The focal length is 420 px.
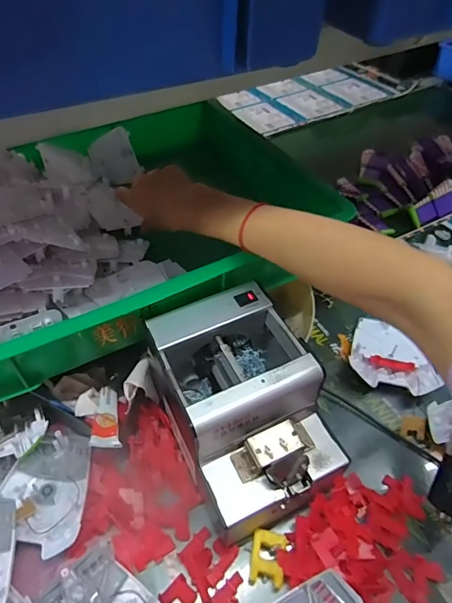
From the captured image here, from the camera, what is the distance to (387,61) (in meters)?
1.128

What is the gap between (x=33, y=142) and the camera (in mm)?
565

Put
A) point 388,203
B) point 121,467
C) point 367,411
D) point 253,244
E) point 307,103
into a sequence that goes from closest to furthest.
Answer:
point 253,244 → point 121,467 → point 367,411 → point 388,203 → point 307,103

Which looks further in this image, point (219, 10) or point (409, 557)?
point (409, 557)

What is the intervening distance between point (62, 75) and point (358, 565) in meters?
0.439

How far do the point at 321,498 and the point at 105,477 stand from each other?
213mm

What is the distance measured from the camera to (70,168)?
55.3cm

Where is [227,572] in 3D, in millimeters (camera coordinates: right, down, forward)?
(0, 247, 396)

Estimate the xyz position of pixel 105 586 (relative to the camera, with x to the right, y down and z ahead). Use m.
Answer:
(-0.108, 0.250, 0.373)

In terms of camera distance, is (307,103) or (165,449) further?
(307,103)

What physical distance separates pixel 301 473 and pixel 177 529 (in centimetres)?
14.0

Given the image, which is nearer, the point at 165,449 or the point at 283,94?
the point at 165,449

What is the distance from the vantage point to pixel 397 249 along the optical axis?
0.304 m

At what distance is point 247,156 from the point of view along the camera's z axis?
1.950 feet

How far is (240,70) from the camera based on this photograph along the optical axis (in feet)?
0.764

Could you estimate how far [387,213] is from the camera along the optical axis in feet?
2.339

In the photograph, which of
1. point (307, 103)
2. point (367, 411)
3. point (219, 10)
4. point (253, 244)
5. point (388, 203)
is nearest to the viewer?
point (219, 10)

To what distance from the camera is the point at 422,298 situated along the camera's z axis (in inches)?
11.35

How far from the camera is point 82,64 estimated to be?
219 millimetres

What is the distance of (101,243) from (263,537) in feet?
1.139

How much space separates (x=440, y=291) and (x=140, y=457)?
32.5 cm

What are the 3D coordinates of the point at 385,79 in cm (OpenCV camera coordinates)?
(41.1, -58.0, 108.8)

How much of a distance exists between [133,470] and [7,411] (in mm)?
166
